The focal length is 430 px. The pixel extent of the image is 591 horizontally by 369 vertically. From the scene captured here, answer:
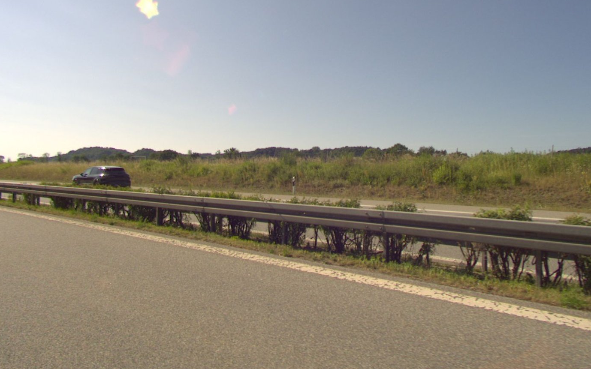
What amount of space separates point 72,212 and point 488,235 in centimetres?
1306

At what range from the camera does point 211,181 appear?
115 ft

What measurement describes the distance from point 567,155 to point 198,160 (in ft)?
103

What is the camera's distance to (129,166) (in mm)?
47222

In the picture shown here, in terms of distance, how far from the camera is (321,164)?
32.5 metres

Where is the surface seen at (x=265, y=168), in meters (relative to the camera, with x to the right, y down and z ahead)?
(-2.27, -1.23, 32.10)

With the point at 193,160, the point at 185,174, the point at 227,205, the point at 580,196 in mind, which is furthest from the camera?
the point at 193,160

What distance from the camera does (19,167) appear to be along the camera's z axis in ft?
219

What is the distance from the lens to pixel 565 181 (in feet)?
68.1

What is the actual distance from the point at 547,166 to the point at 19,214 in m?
23.4

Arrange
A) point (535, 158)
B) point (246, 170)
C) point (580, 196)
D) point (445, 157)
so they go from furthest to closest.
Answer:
1. point (246, 170)
2. point (445, 157)
3. point (535, 158)
4. point (580, 196)

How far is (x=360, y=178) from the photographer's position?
87.5 ft

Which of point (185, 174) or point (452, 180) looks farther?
point (185, 174)

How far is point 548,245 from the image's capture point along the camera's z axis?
4.74 m

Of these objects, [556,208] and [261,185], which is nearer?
[556,208]

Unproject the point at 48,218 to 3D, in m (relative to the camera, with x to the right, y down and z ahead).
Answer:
(-6.72, 0.89, 11.52)

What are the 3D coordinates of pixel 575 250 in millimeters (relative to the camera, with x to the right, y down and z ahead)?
(2936, 665, 4619)

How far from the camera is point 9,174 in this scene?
62.4 meters

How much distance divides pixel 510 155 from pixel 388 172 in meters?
6.95

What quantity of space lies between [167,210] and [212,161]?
32717 mm

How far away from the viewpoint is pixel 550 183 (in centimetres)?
2106

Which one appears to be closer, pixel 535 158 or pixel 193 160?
pixel 535 158

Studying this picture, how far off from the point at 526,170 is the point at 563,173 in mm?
1969
